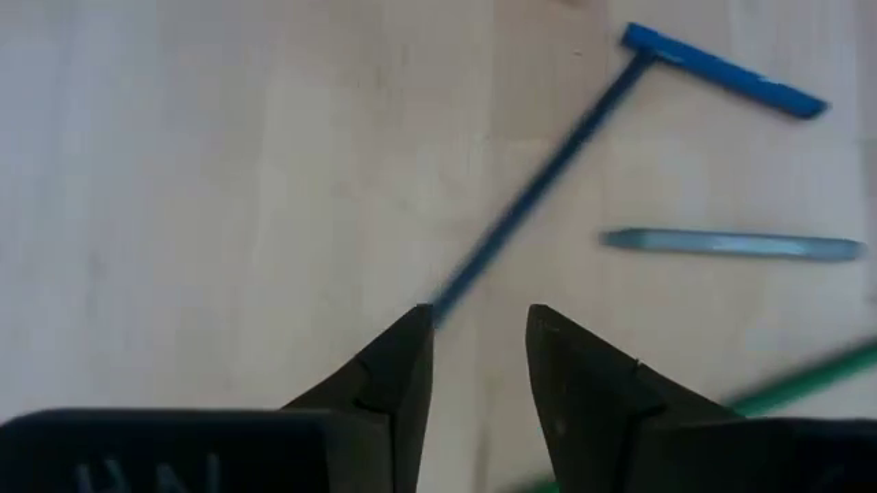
(1) Measuring how far the long dark pencil @ (x=520, y=210) is from the blue crayon @ (x=724, y=71), with the tape's end hooked on the blue crayon @ (x=724, y=71), which way does the tape run across the photo: right or left?
1. right
2. left
Solution: 2
(2) Measured horizontally, which is nearer the right border of the photo: the blue crayon @ (x=724, y=71) or the long dark pencil @ (x=520, y=210)?
1. the long dark pencil
2. the blue crayon
Solution: 2
